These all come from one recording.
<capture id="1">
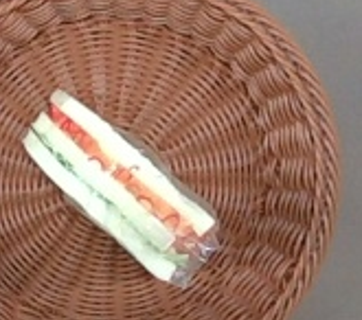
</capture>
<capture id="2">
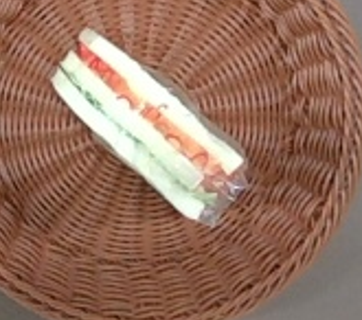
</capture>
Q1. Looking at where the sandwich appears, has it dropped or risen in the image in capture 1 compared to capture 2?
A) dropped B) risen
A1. A

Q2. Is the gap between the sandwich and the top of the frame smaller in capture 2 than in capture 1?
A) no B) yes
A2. B

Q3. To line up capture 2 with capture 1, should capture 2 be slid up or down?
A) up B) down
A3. B

